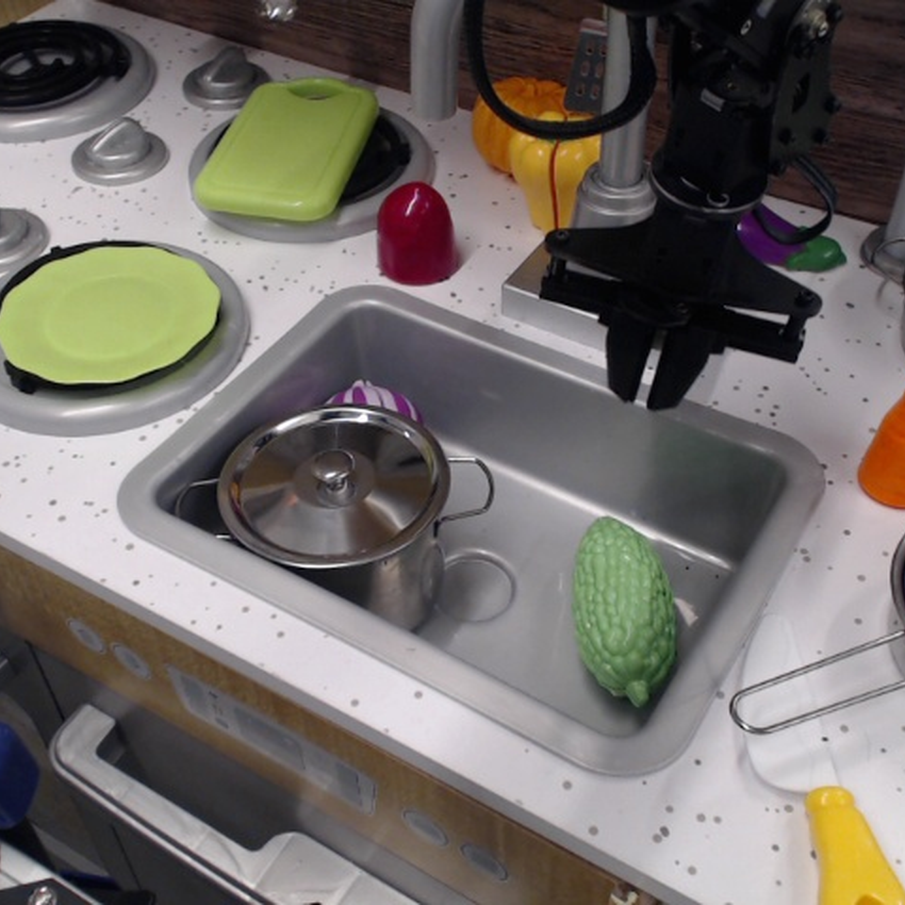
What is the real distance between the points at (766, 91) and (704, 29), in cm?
3.0
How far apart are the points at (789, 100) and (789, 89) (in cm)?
0.6
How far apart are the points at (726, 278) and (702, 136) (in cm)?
6.8
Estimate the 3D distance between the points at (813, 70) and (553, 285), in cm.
13.3
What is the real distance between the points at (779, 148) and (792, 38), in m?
0.043
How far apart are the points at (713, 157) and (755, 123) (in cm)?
1.9
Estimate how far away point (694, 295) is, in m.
0.418
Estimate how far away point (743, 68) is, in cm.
36.9
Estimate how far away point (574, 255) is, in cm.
42.8
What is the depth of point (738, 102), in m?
0.357
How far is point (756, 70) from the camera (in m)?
0.369
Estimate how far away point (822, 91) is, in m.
0.361
